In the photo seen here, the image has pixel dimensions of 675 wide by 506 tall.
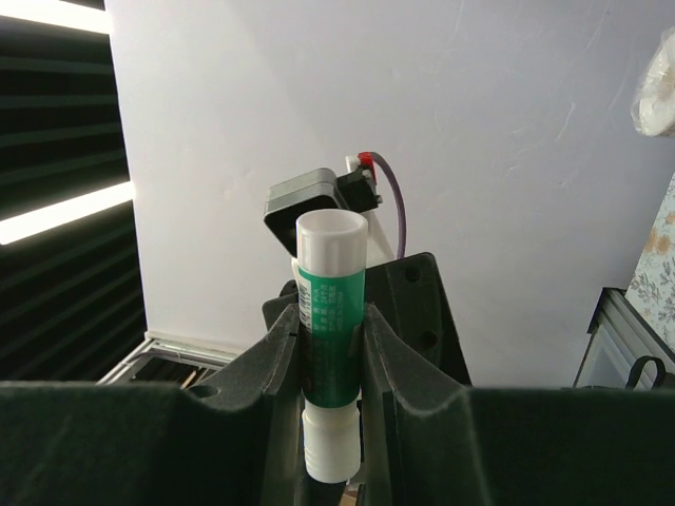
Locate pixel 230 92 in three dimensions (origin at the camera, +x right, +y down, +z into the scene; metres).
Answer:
(-0.191, -0.294, 0.734)

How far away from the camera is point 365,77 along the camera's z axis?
0.671 metres

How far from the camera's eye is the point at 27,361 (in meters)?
2.242

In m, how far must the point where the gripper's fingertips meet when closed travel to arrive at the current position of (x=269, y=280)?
0.733

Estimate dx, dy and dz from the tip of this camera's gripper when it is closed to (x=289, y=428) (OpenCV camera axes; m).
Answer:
(-0.011, 0.023, -0.047)

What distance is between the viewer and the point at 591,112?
2.012ft

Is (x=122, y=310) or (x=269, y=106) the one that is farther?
(x=122, y=310)

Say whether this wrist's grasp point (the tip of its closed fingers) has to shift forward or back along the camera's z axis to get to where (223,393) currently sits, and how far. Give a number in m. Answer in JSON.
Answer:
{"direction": "back", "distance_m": 0.078}

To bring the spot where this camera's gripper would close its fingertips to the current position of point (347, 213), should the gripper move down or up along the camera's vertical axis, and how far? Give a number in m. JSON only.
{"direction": "up", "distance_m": 0.032}

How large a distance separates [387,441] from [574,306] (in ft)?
2.563

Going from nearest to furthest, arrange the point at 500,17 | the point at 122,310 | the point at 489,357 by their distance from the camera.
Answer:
the point at 500,17
the point at 489,357
the point at 122,310

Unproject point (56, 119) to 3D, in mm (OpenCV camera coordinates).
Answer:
(-1405, -689, 2045)

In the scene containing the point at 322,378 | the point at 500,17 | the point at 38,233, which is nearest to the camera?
the point at 322,378

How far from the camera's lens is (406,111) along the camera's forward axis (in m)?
0.676

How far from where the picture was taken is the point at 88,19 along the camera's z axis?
6.581 feet

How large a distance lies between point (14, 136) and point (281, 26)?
6.070 ft

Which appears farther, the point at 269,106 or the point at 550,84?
the point at 269,106

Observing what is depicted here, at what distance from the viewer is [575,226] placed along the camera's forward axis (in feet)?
2.232

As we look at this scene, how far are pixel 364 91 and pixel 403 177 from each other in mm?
157

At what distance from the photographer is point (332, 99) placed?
0.698m

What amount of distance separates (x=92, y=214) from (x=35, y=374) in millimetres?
957

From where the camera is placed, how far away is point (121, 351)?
2835mm

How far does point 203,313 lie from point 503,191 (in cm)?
68.1

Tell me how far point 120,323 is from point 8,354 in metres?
0.696

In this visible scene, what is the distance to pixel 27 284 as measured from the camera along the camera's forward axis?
219.1 cm

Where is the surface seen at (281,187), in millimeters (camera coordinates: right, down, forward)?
(-32, -40, 235)
